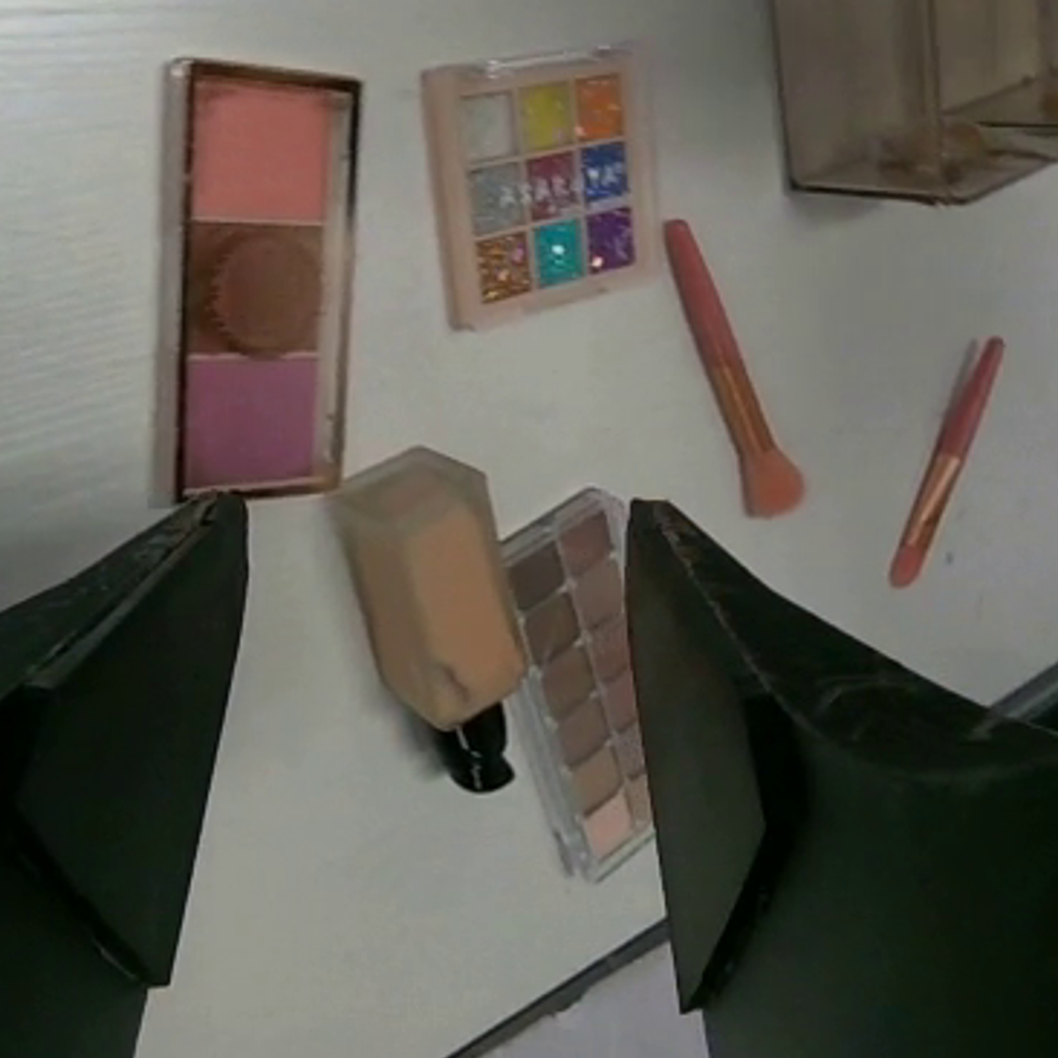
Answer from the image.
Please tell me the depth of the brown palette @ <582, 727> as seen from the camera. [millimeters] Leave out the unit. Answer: 368
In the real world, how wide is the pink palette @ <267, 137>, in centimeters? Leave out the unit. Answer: 4.4
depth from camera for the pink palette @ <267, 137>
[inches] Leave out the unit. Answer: 10.6
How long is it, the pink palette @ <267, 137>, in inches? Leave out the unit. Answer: 4.0
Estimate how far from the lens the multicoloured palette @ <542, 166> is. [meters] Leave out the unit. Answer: 0.318
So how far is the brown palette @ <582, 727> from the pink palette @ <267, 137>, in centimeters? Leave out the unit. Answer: 21.3
